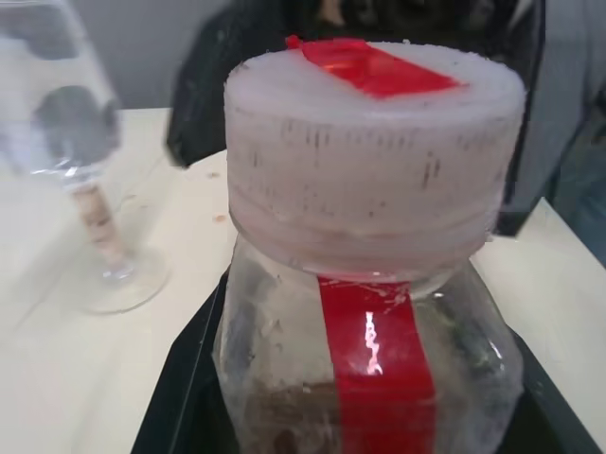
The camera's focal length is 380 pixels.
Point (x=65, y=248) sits 0.31 metres from the camera.
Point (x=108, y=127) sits 0.21 metres from the camera.
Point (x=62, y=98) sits 0.19 metres from the camera.
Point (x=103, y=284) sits 0.27 metres from the camera.
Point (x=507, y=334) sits 0.07 metres from the camera.
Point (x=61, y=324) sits 0.25 metres from the camera.
